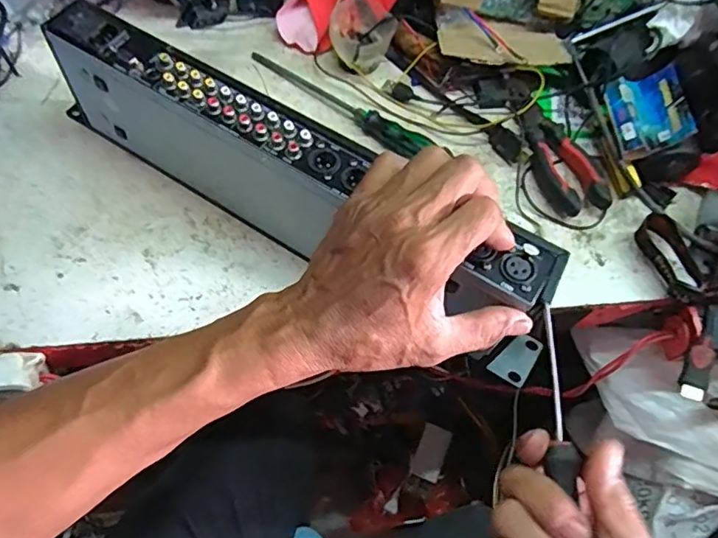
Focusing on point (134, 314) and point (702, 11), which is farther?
point (702, 11)

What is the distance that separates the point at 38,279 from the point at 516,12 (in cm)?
51.5

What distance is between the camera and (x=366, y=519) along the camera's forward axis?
79.3 cm

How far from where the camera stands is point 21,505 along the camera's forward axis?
277 mm

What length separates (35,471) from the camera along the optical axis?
0.279m

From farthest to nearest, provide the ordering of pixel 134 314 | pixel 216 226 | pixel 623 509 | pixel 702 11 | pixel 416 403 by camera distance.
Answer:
pixel 416 403, pixel 702 11, pixel 216 226, pixel 134 314, pixel 623 509

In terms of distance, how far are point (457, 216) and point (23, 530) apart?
0.974ft

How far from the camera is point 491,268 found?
351 mm

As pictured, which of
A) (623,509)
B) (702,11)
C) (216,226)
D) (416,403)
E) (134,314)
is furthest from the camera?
(416,403)

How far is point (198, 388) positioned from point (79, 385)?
72 millimetres

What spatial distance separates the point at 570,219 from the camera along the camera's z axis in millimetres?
510

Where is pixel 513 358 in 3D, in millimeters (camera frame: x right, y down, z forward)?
(120, 71, 441)

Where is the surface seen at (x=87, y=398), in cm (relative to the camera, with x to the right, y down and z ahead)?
(-15.4, 7.3, 29.8)

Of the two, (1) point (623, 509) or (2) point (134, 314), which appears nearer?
(1) point (623, 509)

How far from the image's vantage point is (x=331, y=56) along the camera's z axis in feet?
1.922

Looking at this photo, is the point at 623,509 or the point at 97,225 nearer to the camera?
the point at 623,509

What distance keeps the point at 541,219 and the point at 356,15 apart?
0.918 feet

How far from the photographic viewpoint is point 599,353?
537 millimetres

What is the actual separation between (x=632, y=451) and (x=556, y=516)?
32.8cm

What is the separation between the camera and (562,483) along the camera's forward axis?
0.305m

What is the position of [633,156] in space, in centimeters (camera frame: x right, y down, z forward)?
(23.8, -9.7, 50.9)

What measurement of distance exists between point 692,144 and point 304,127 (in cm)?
34.1

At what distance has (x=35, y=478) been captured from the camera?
279 mm
